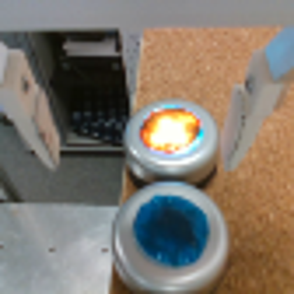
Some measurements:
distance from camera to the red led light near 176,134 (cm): 25
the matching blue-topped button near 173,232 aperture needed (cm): 4
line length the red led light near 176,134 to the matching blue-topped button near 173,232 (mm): 76
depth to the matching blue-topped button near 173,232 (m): 0.20
